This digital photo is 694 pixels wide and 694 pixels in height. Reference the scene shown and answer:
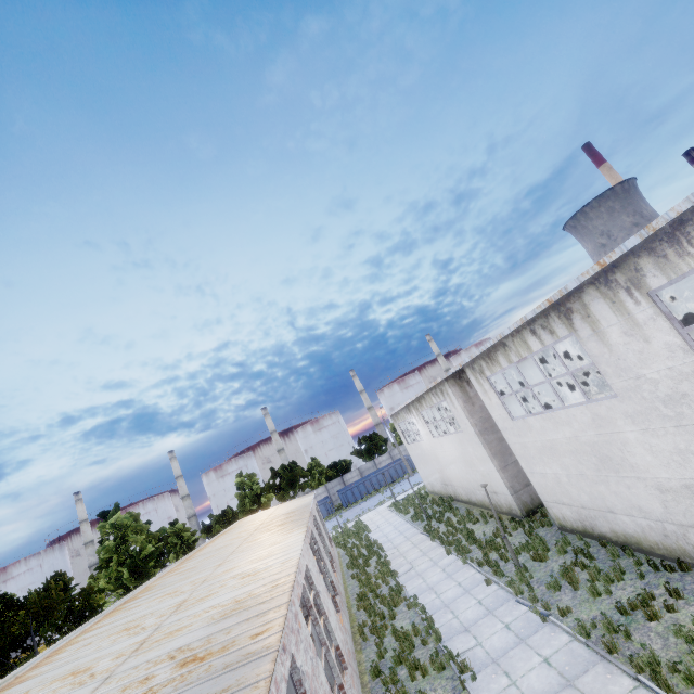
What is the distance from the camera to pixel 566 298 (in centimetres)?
972

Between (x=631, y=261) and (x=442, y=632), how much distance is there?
42.3ft

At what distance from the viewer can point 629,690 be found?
7.24 meters

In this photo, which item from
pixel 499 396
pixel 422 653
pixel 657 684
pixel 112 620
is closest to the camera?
pixel 657 684

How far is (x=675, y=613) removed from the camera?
8.44m

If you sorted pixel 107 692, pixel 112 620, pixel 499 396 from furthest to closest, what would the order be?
pixel 499 396 → pixel 112 620 → pixel 107 692

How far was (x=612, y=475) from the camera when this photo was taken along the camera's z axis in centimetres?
1081

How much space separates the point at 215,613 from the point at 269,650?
123 inches

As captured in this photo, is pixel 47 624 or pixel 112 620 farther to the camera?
pixel 47 624

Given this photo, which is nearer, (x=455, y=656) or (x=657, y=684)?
(x=657, y=684)

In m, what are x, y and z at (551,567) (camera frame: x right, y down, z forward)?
(7.41, 8.00, 12.58)

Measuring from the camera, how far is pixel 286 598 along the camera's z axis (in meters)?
6.33

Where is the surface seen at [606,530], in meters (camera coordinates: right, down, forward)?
(9.03, 6.39, 12.07)

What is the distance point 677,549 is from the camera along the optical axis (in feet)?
31.8

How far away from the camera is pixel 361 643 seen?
13812 millimetres

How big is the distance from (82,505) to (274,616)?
9821cm

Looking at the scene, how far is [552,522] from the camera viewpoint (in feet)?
51.9

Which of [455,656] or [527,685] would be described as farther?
[455,656]

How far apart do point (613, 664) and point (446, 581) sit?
319 inches

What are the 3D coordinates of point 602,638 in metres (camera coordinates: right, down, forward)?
(6.09, 6.94, 8.27)

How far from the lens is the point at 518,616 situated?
432 inches

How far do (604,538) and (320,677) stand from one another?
11.0 m

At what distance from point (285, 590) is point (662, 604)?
964 centimetres
